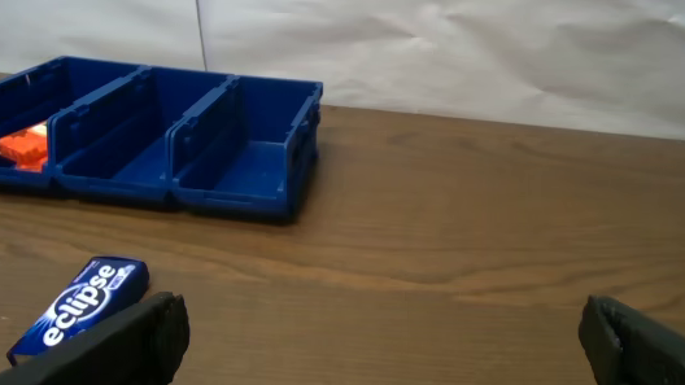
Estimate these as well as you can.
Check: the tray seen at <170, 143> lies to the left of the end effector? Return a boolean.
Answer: true
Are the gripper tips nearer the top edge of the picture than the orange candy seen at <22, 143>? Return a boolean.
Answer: False.
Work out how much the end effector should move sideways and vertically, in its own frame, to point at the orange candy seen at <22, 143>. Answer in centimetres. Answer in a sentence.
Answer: Aligning the claw with the orange candy seen at <22, 143> in gripper coordinates takes 33.2 centimetres to the left and 8.6 centimetres down.
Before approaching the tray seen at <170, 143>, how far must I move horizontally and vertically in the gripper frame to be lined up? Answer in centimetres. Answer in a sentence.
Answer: In the gripper's own frame, pointing the fingers straight at the tray seen at <170, 143> calls for a shift of 18.1 centimetres to the left and 7.1 centimetres down.
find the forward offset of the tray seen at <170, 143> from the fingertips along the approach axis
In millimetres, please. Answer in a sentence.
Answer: The gripper's remaining advance to be level with the tray seen at <170, 143> is 234 millimetres.
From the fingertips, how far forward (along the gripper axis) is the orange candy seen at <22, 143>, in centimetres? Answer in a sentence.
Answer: Depth-wise, along the approach, the orange candy seen at <22, 143> lies in front of the fingers by 26.2 centimetres.
